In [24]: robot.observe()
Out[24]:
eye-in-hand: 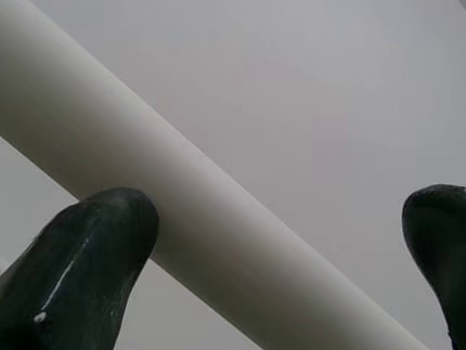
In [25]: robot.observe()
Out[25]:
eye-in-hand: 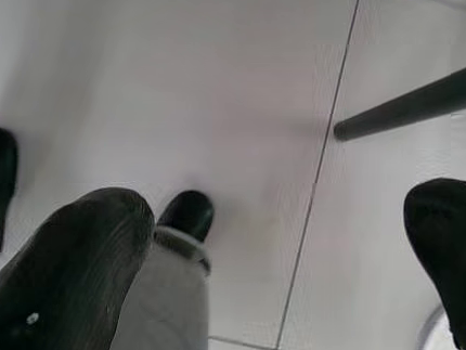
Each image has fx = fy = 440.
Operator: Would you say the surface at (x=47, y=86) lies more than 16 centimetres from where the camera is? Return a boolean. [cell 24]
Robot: false
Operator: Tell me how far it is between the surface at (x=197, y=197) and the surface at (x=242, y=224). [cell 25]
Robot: 7.7 centimetres
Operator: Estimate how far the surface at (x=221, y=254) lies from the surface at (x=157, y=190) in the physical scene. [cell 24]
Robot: 2.0 centimetres
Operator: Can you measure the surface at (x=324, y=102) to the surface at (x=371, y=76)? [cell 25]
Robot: 8.2 centimetres
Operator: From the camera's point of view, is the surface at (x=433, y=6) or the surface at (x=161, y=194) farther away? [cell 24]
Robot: the surface at (x=433, y=6)
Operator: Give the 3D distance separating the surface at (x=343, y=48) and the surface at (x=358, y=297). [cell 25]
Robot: 37.4 centimetres
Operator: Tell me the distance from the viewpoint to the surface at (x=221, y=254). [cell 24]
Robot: 9.7 centimetres
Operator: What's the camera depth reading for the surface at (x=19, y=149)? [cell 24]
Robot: 9.7 centimetres
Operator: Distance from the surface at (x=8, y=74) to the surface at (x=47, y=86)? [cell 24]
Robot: 0.8 centimetres
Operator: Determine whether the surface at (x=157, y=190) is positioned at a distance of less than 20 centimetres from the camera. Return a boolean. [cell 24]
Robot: true
